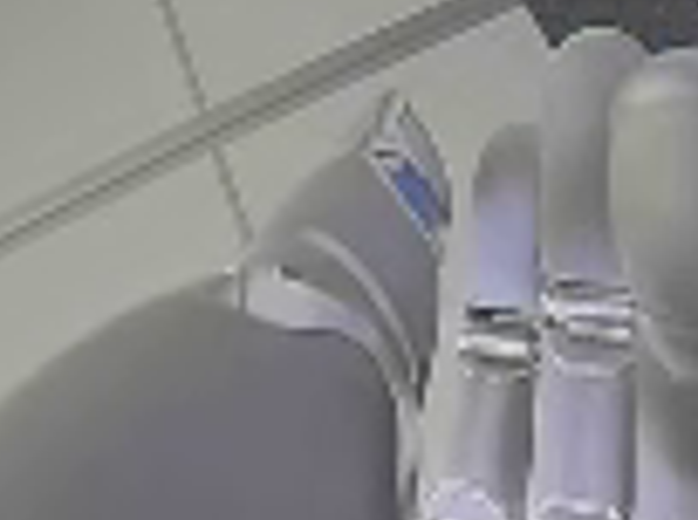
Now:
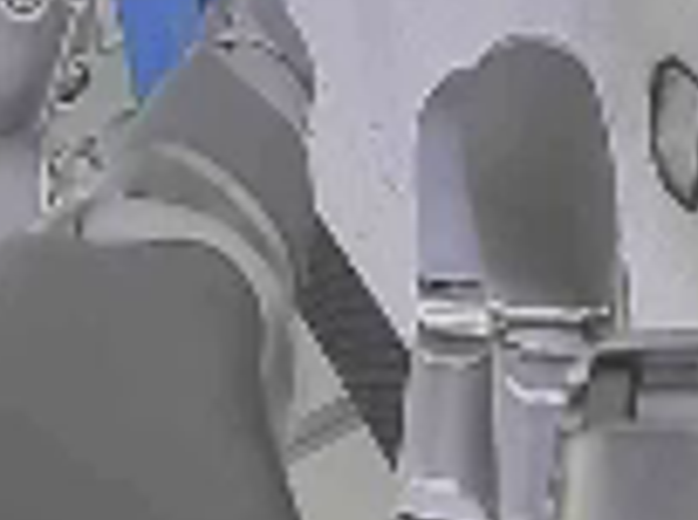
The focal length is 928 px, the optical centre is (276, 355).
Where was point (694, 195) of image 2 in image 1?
out of view
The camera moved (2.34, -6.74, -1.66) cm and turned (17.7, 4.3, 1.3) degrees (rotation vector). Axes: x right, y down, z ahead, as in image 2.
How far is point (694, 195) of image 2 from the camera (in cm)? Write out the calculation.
Match in image 1: out of view, so can't triangulate
Estimated depth ≈ 14.9 cm
